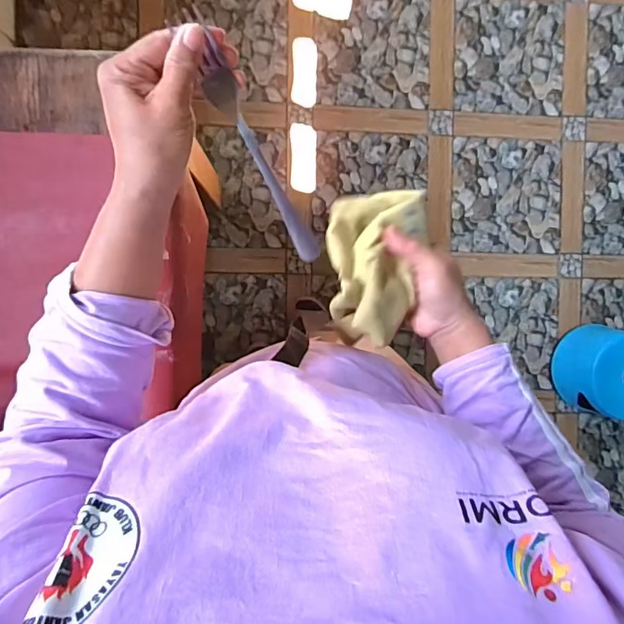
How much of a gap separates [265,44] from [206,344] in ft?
2.77

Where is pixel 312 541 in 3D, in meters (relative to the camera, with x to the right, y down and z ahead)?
(0.001, 0.117, 0.241)

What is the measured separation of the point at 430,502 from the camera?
0.831 ft

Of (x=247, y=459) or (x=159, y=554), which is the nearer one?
(x=159, y=554)

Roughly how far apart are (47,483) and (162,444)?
0.249 feet

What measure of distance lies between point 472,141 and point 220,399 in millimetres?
1245

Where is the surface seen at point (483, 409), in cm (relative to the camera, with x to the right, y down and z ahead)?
(14.4, 8.2, 39.1)

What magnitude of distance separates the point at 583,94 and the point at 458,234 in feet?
1.83

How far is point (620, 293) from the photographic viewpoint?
1423 mm

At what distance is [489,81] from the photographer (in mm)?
1326

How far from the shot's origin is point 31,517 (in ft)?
0.87

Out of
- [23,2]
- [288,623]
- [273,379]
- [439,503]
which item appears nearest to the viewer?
[288,623]

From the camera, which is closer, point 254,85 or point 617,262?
point 254,85

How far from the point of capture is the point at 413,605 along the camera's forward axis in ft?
0.71

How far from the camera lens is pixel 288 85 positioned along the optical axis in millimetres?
1283

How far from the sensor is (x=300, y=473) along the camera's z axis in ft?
0.89

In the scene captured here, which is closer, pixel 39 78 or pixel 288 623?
pixel 288 623

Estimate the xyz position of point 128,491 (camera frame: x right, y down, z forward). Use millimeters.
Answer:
(-98, 95, 252)

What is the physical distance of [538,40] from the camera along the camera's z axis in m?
1.34

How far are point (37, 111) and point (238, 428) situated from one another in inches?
20.85

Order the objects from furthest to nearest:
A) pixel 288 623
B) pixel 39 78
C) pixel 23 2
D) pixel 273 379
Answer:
pixel 23 2 → pixel 39 78 → pixel 273 379 → pixel 288 623

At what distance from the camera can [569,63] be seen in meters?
1.35

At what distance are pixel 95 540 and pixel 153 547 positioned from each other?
31 millimetres
